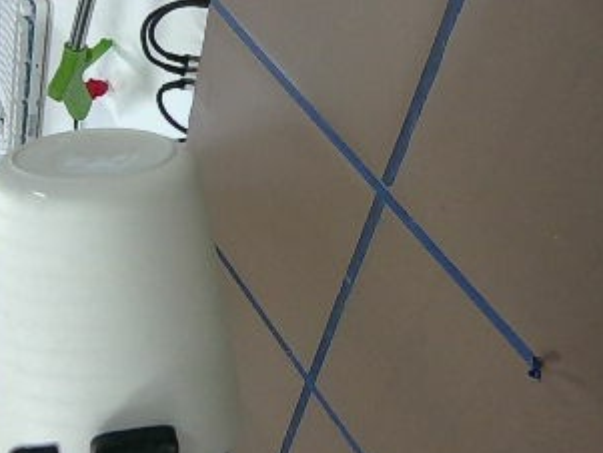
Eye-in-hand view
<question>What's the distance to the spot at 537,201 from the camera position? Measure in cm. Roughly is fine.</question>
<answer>Approximately 53 centimeters.</answer>
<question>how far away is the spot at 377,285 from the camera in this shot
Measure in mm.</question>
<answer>Approximately 687 millimeters.</answer>
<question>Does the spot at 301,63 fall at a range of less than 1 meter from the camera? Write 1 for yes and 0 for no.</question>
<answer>1</answer>
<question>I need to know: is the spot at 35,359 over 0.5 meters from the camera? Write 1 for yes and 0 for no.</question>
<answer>0</answer>
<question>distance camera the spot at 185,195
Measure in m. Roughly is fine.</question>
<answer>Approximately 0.28 meters.</answer>
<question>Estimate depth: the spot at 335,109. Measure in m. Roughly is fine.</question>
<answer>Approximately 0.66 meters.</answer>
